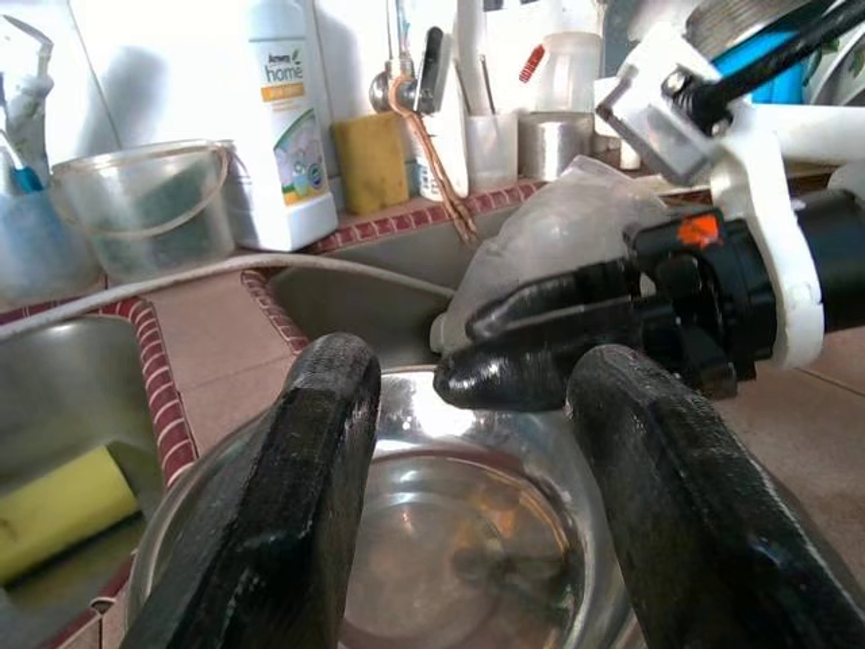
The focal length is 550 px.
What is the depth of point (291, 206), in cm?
45.4
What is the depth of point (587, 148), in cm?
62.1
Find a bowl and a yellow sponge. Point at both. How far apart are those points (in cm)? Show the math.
Bowl: pixel (484, 550), depth: about 17.6 cm
Yellow sponge: pixel (371, 156), depth: about 54.5 cm
Gap in the image plane: about 25.2 cm
Depth gap = 54.5 - 17.6 = 36.9 cm
Straight-line distance = sqrt(gap in the image plane^2 + depth gap^2) = sqrt(25.2^2 + 36.9^2) = 44.7 cm
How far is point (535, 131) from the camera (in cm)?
60.6
